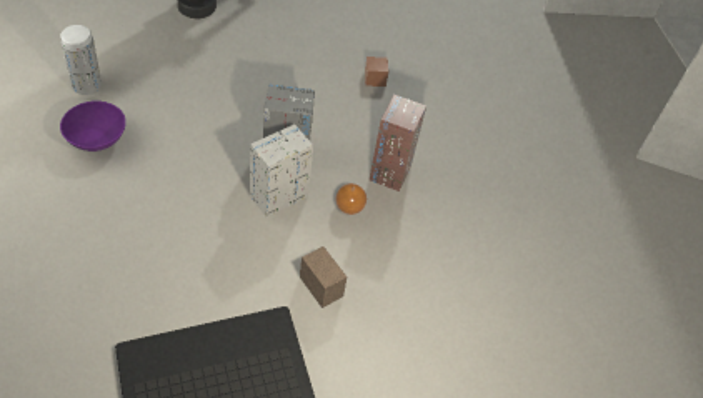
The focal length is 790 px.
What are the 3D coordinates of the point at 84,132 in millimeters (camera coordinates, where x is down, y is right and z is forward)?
(-139, -558, 1643)

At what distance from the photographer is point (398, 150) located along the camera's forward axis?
1548 millimetres

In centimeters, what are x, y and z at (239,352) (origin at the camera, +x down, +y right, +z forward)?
(26.5, -19.5, 137.4)

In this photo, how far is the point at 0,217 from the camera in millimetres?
1501

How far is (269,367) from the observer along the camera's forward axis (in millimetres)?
1362

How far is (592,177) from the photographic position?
5.654 feet

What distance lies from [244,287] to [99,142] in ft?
1.506

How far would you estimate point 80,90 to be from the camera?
5.559ft

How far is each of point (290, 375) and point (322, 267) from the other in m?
0.198

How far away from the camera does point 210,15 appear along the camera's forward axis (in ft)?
6.273

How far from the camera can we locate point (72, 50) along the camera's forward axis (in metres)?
1.605

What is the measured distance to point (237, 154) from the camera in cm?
165.7

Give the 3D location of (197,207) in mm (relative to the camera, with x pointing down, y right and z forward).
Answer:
(16, -305, 1564)

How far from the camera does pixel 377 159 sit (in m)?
1.591
